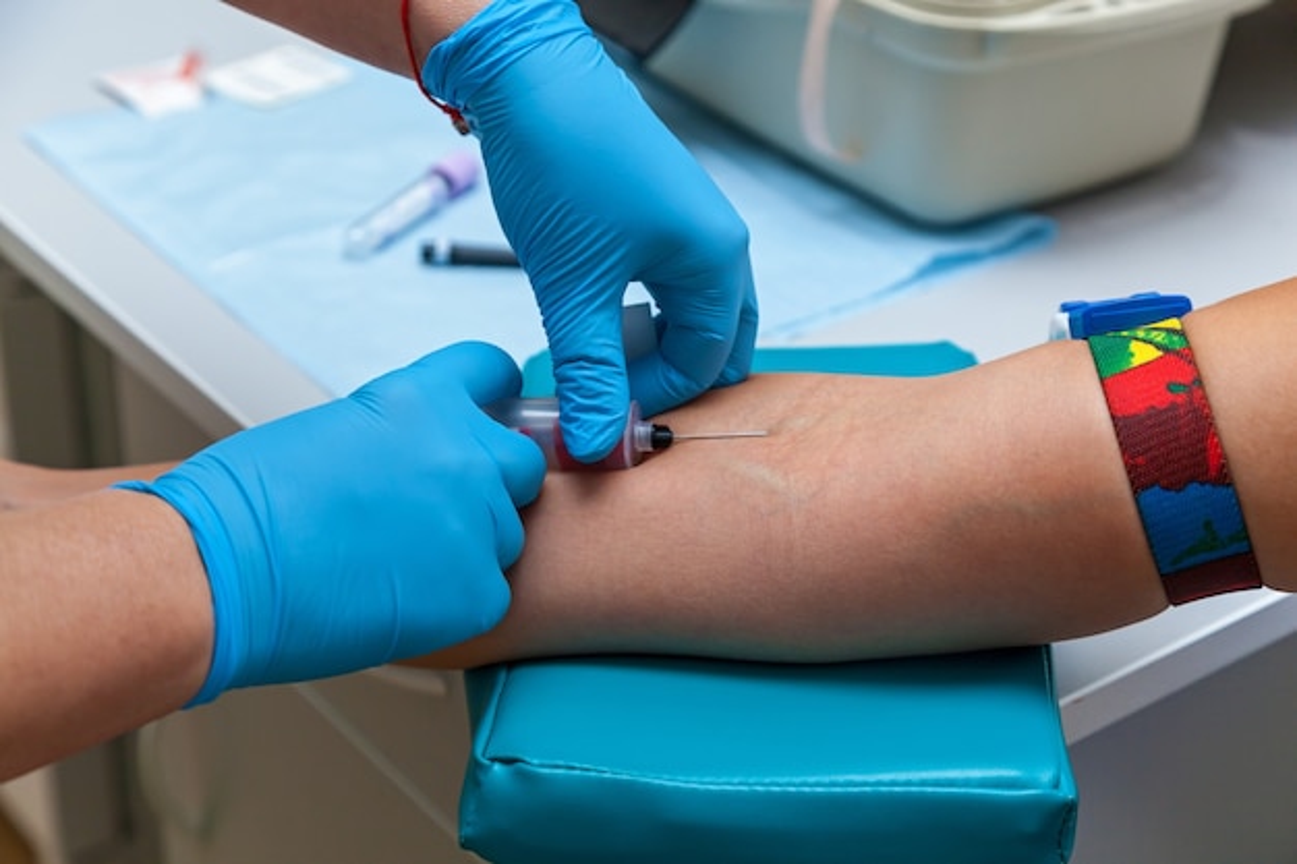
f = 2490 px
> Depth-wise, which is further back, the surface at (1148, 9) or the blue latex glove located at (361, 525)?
The surface at (1148, 9)
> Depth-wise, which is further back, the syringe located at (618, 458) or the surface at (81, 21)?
The surface at (81, 21)
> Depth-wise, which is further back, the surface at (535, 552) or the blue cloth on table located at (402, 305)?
The blue cloth on table located at (402, 305)
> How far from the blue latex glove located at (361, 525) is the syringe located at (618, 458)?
~9.0 cm
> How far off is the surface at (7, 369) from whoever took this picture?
~100.9 cm
